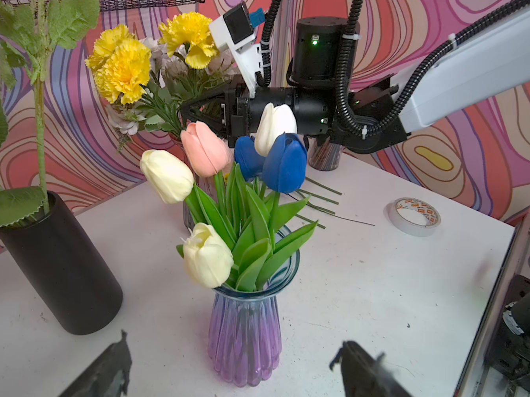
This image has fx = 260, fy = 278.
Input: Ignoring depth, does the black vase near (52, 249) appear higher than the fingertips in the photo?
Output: Yes.
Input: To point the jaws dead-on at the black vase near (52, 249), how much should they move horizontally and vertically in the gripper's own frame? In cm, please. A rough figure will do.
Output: 21cm to the left / 10cm down.
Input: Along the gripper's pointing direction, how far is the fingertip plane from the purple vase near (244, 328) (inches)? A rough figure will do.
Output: 5in.
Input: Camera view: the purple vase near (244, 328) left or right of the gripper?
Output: Right.
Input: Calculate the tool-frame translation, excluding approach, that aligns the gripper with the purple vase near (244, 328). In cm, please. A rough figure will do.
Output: 1cm to the right / 15cm down.
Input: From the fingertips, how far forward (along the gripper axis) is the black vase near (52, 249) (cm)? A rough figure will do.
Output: 20cm.
